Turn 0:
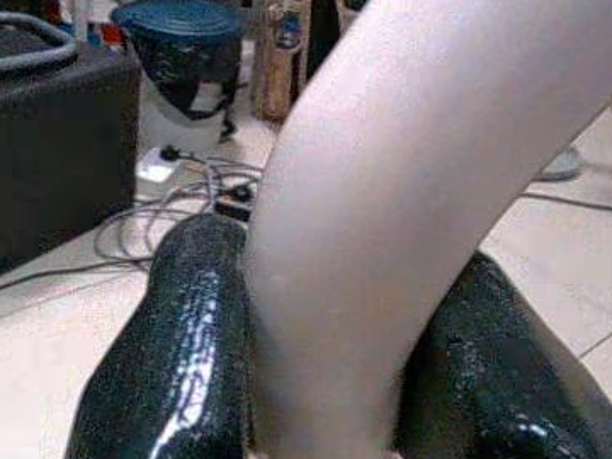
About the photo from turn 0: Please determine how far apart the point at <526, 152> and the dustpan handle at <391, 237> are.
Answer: 0.015 m
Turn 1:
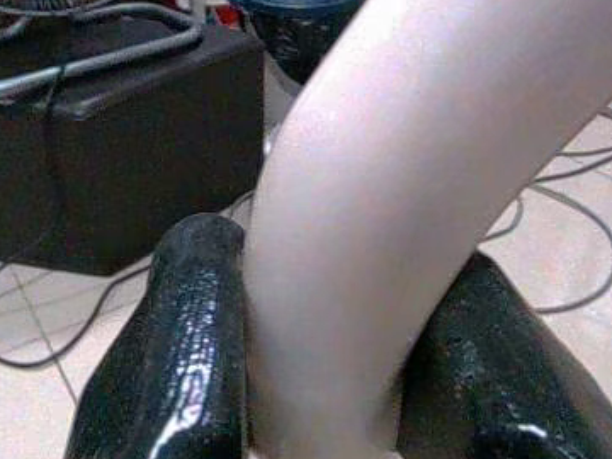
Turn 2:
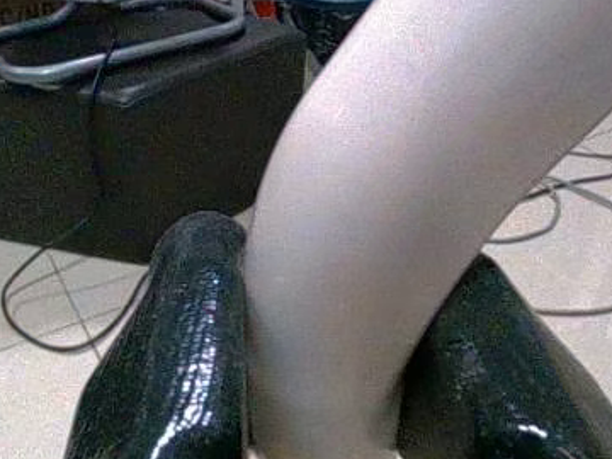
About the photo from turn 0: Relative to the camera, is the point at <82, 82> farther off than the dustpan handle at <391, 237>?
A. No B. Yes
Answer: B.
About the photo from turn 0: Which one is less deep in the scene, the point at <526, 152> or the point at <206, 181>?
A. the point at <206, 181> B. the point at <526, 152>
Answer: B.
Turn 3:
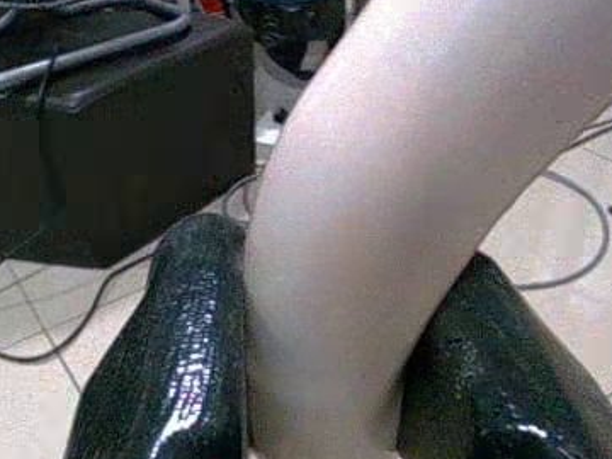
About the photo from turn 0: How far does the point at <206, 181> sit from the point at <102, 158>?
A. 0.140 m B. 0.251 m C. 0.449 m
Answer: B.
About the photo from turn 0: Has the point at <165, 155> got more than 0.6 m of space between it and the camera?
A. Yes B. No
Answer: A.
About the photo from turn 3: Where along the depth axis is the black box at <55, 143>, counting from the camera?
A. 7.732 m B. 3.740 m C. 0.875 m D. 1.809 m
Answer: C.
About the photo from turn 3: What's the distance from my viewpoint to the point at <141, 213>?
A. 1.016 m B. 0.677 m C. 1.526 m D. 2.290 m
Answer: A.
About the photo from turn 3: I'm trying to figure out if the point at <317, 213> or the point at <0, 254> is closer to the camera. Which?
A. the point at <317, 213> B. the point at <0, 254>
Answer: A.
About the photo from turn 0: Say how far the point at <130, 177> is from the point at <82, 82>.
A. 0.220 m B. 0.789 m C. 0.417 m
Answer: A.
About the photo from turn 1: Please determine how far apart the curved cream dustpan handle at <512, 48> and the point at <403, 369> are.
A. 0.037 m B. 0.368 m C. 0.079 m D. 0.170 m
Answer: A.
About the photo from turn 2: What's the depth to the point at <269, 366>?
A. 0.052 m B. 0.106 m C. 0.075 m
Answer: C.
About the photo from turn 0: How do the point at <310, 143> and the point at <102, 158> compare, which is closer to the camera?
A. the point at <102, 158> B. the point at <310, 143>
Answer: B.
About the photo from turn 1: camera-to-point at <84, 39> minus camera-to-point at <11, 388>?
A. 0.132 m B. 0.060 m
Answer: A.
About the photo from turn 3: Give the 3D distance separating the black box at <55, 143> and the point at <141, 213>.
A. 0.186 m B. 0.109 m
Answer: A.
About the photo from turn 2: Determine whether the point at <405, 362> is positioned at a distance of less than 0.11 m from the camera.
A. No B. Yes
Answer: B.
